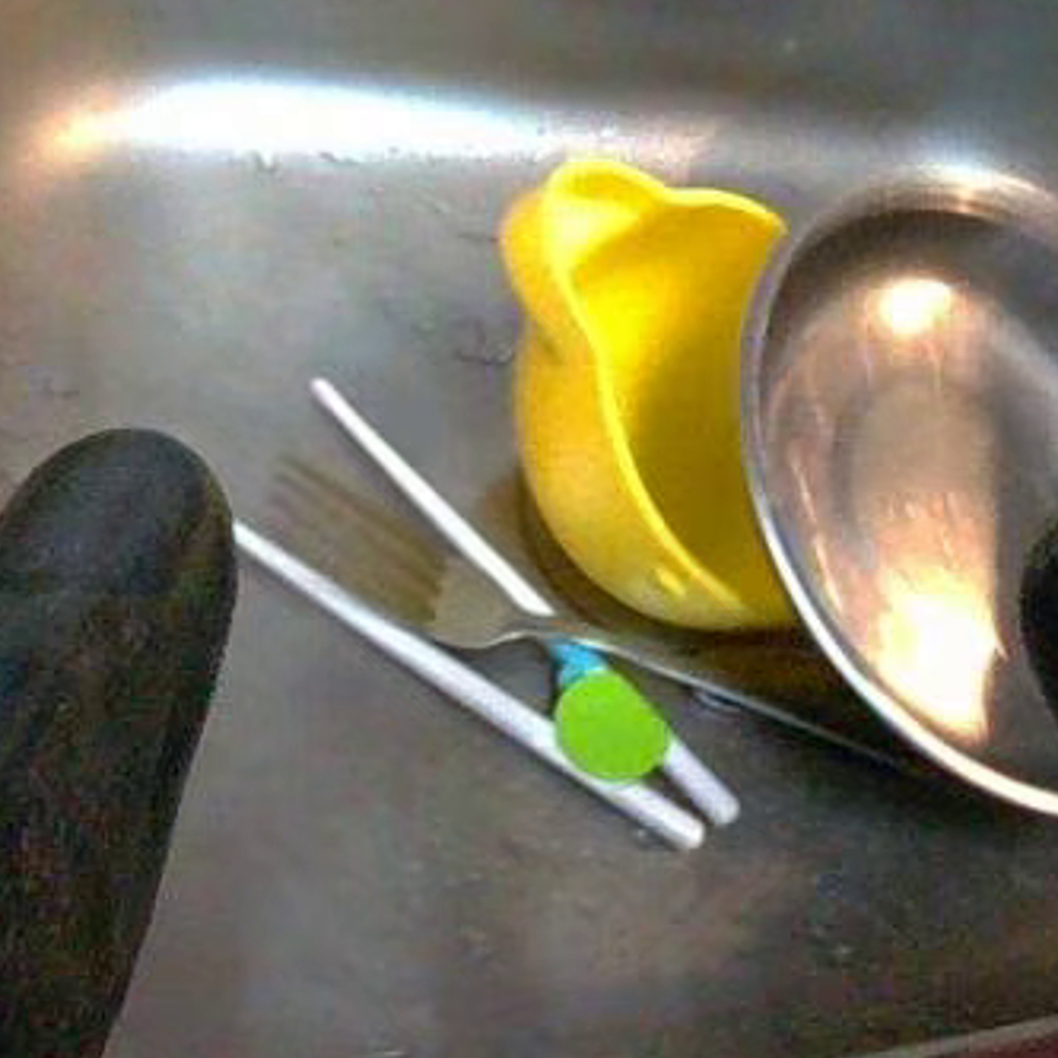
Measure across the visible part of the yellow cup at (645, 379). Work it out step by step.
Real size ≈ 10.2 cm
Edge pixels: (640, 171), (651, 619)
Apparent size = √((651 − 640)² + (619 − 171)²) = 448 px
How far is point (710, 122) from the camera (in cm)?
40.8
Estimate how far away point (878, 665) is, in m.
0.267
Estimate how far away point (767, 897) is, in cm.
28.0
